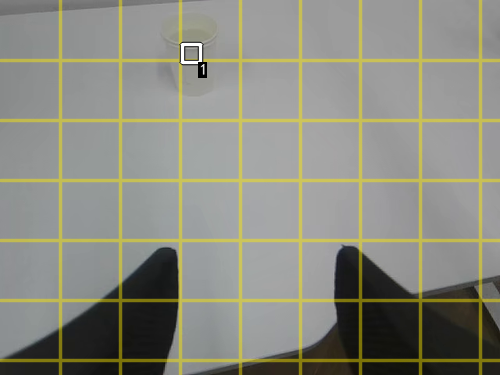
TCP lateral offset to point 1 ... left: 0.076 metres
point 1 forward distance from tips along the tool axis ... 0.391 metres
